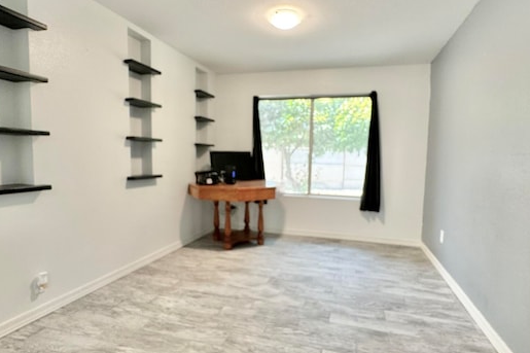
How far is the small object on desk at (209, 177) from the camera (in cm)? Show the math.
Edges: (195, 178), (219, 177)
Actual size ≈ 29.9 cm
Size in the image = √((219 - 195)² + (178 - 177)²) = 24 px
Focal length ≈ 300 px
Distance from the camera = focal length × actual size / size in the image = 300 × 29.9 / 24 = 373.8 cm
